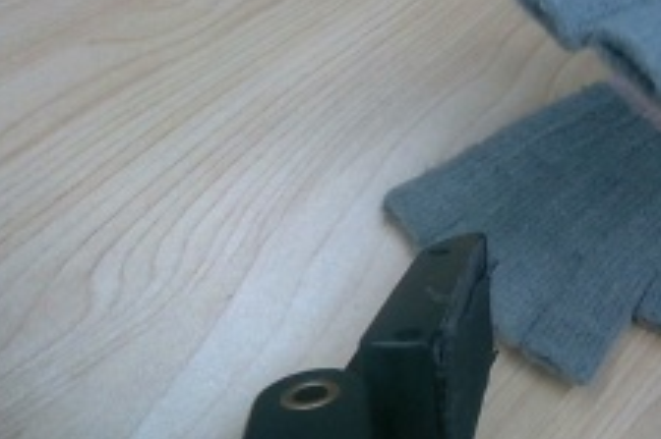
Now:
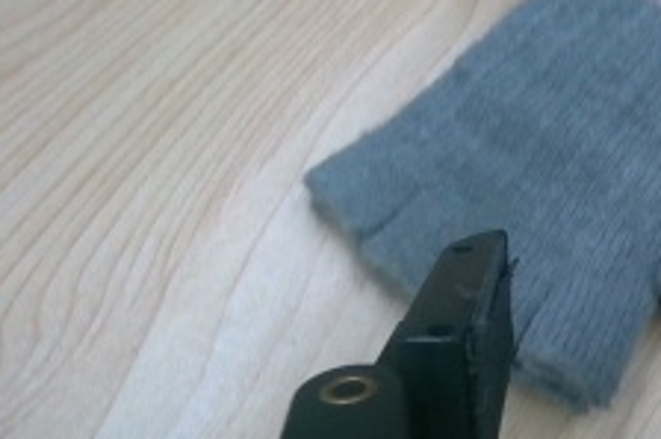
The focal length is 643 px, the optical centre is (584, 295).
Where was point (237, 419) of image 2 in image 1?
[307, 359]
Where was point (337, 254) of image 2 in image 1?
[396, 245]
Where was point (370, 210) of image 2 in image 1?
[429, 213]
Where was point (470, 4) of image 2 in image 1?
[514, 72]
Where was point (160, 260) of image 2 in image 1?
[256, 230]
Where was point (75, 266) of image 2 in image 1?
[186, 226]
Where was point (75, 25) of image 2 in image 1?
[203, 43]
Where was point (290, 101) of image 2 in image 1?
[369, 125]
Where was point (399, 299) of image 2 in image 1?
hidden
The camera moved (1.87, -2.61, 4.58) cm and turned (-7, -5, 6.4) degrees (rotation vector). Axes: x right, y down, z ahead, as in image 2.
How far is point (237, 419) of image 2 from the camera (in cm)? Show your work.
Same point in image 1: (307, 359)
Lens distortion: small
With the camera's turn undone = (307, 359) rotated by (7, 5, -6.4) degrees = (377, 306)
Parallax in x = 377 − 237 = 140 px
Pixels from centre = 377 − 584 = -207 px
Depth = (focal length × move right − pixels from centre × move ahead) ÷ parallax = (643 × 1.87 − (-207) × 4.58) ÷ 140 = (1202.41 − (-948.06)) ÷ 140 = 2150.47 ÷ 140 = 15.4 cm
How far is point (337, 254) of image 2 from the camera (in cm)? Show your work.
Same point in image 1: (396, 245)
Lens distortion: small
With the camera's turn undone = (396, 245) rotated by (7, 5, -6.4) degrees = (444, 185)
Parallax in x = 444 − 337 = 107 px
Pixels from centre = 444 − 584 = -140 px
Depth = (focal length × move right − pixels from centre × move ahead) ÷ parallax = (643 × 1.87 − (-140) × 4.58) ÷ 107 = (1202.41 − (-641.2)) ÷ 107 = 1843.61 ÷ 107 = 17.2 cm
